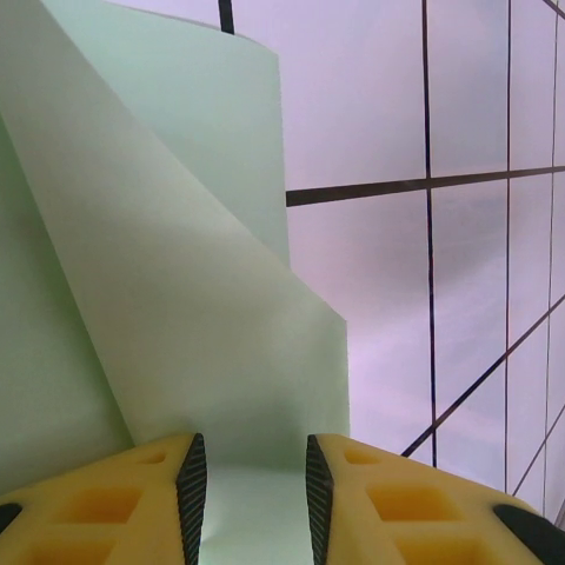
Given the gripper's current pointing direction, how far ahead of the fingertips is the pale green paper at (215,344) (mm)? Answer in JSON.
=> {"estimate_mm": 15}
